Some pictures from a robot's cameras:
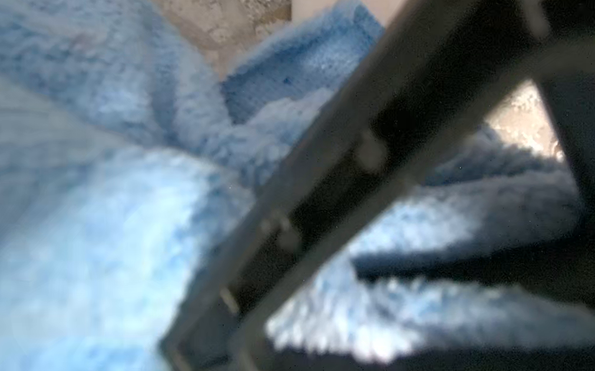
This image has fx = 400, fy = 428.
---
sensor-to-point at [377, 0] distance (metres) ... 0.134
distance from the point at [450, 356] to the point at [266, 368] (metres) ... 0.024
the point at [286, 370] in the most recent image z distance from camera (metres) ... 0.056
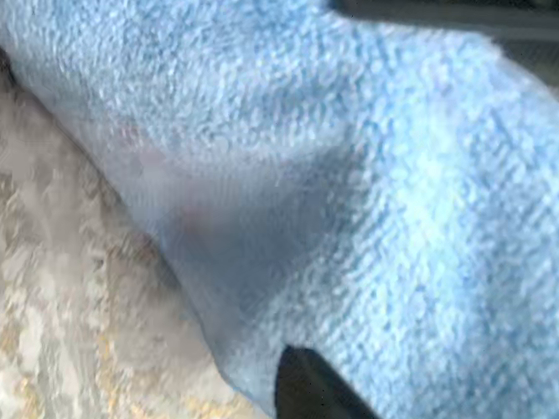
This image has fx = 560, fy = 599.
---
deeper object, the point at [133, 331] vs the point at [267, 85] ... point at [133, 331]
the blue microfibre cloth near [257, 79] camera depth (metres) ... 0.143
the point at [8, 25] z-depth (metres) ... 0.143
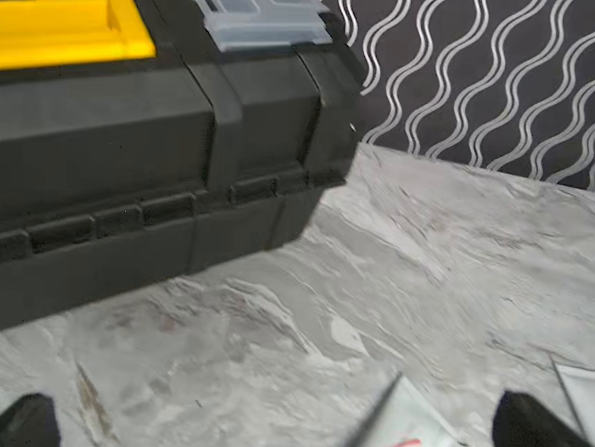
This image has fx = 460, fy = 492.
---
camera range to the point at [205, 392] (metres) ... 0.334
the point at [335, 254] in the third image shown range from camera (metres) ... 0.427
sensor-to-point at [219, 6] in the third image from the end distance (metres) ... 0.124
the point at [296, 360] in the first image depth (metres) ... 0.056
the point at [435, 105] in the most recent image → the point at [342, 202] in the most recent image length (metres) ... 0.156
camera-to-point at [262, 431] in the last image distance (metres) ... 0.328
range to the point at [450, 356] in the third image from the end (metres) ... 0.048
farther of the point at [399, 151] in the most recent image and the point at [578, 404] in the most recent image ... point at [399, 151] in the most recent image
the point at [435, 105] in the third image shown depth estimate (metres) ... 0.511
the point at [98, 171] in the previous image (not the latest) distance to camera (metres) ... 0.204
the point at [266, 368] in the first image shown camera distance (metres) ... 0.056
